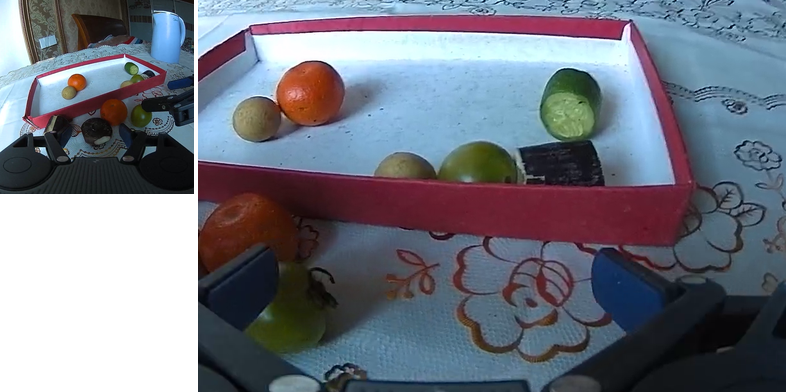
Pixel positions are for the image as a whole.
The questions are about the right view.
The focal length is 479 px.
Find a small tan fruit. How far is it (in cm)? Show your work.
Pixel: (257, 120)
Opposite edges: (256, 96), (256, 142)
Size in the image = 142 - 96 = 46 px
Physical size ≈ 2.8 cm
Depth = focal length × physical size / size in the image = 479 × 2.8 / 46 = 29.2 cm
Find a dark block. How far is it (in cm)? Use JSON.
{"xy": [562, 164], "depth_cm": 19.0}
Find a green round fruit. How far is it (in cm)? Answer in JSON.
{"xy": [478, 164], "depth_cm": 19.9}
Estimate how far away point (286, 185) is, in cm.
20.7
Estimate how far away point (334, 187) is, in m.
0.200
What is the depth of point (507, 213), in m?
0.189
